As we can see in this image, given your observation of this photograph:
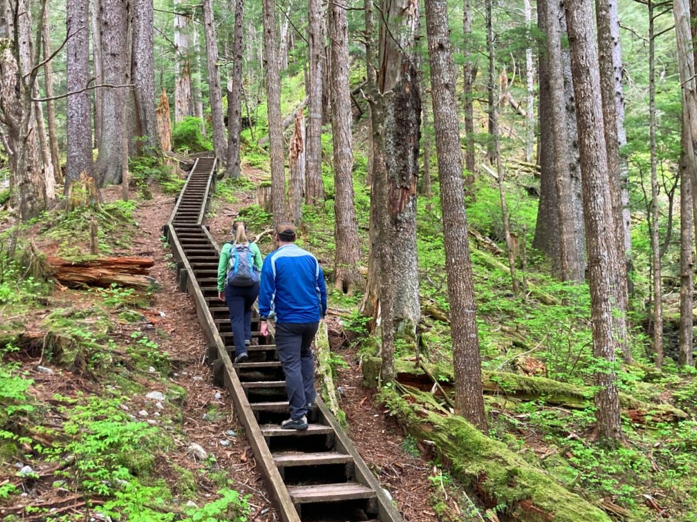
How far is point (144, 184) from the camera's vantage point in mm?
19948

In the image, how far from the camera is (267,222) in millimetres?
15583

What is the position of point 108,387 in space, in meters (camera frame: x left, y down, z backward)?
(2.53, 1.33, -6.42)

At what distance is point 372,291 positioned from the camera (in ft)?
31.1

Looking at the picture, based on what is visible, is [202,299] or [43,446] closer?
[43,446]

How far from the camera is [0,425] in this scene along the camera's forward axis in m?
4.81

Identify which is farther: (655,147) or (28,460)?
(655,147)

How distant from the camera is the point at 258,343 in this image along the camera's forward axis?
27.4 ft

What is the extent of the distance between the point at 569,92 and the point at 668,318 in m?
6.83

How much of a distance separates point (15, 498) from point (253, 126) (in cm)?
3411

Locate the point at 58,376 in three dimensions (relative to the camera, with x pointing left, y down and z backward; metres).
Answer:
(2.96, 1.18, -6.22)

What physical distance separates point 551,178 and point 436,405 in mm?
11918

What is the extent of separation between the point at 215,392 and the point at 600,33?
348 inches

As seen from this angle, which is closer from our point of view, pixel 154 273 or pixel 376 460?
pixel 376 460

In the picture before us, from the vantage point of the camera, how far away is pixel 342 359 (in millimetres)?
8597

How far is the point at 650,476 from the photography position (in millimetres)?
7023

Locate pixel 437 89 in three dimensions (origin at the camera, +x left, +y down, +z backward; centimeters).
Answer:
(-96, -186, -663)

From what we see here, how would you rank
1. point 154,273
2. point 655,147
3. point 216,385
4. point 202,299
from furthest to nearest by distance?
point 655,147 → point 154,273 → point 202,299 → point 216,385

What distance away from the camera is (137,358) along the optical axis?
739cm

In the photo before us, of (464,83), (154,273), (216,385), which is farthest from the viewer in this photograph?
(464,83)

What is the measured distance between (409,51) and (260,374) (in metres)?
4.86

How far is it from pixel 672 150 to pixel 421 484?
468 inches

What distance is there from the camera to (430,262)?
14319 millimetres
